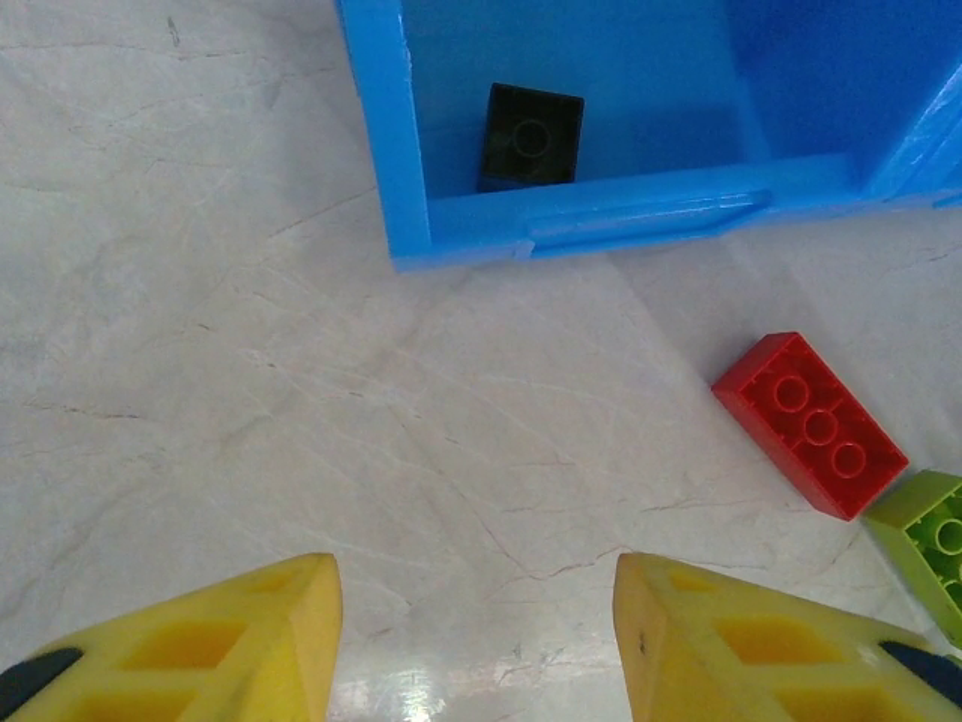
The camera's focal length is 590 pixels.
(1) How far sideways must you move the gripper to be aligned with the blue tray at (602, 217)? In cm, please.
Solution: right: 3.7
(2) Give a pixel on a green lego, and its distance along the optical axis in cm.
Solution: (940, 542), 21.5cm
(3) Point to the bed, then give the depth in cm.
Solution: Not in view
(4) Check whether the camera can see a red lego. Return a boolean.
Solution: True
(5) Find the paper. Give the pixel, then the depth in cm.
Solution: Not in this picture
